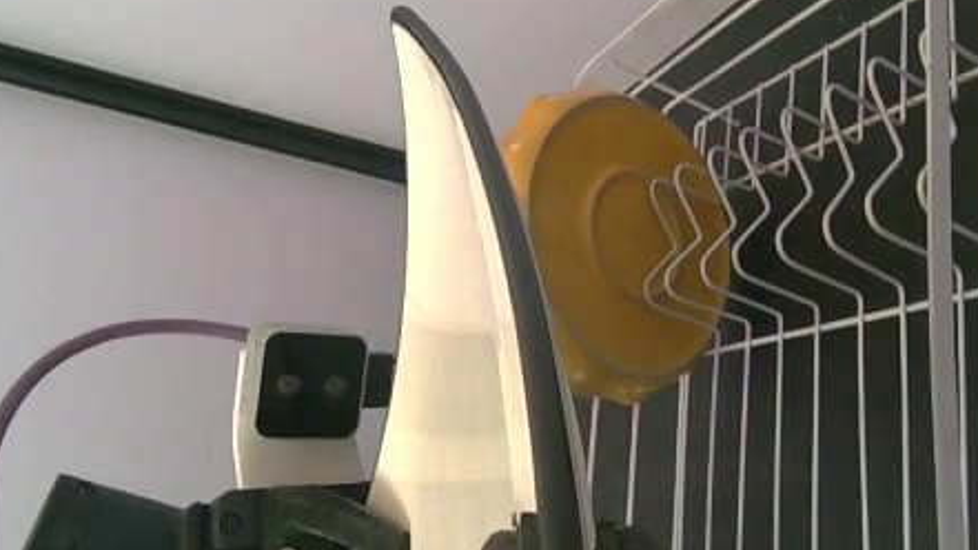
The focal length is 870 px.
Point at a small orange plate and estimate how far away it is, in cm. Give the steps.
Pixel: (628, 222)
Opposite edges: (589, 90), (670, 381)
Apparent size = √((670 − 589)² + (381 − 90)²) = 302 px
Physical size ≈ 17.9 cm
Distance = focal length × physical size ÷ apparent size = 870 × 17.9 ÷ 302 = 51.6 cm
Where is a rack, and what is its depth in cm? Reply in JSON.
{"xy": [866, 484], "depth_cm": 44.2}
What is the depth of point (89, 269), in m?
0.84
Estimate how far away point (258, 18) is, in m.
0.75
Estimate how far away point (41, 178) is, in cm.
83.6
